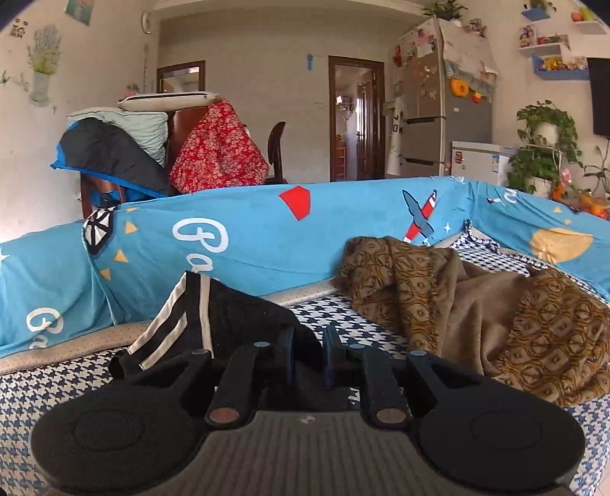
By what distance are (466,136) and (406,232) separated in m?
1.79

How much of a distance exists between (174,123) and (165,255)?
952 mm

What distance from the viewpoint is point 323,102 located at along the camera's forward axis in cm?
338.1

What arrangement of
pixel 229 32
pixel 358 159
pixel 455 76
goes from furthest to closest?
pixel 358 159
pixel 229 32
pixel 455 76

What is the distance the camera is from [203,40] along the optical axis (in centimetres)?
264.9

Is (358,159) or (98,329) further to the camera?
(358,159)

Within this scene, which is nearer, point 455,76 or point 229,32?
point 455,76

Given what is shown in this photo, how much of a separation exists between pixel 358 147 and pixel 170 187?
3425 mm

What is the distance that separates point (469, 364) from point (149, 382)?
0.32 metres

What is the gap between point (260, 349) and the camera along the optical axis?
91 mm

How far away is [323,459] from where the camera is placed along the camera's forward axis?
4.4 centimetres

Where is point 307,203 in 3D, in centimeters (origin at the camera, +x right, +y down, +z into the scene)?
(0.2, -10.5, 47.8)

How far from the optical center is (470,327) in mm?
314

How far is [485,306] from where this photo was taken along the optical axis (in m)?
0.34

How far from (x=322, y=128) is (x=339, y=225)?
3.49 m

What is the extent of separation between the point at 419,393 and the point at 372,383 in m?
0.01

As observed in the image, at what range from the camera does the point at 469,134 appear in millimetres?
1759

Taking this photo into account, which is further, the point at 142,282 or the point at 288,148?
the point at 288,148

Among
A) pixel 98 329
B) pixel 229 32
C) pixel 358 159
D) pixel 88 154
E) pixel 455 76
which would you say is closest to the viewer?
pixel 98 329

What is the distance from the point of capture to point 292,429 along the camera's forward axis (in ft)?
0.17

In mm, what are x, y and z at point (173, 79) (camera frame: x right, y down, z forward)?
(-1748, -2446, 2852)

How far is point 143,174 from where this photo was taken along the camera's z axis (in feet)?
3.29

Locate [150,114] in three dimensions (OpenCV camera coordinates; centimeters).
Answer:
(-64.9, -62.5, 92.8)
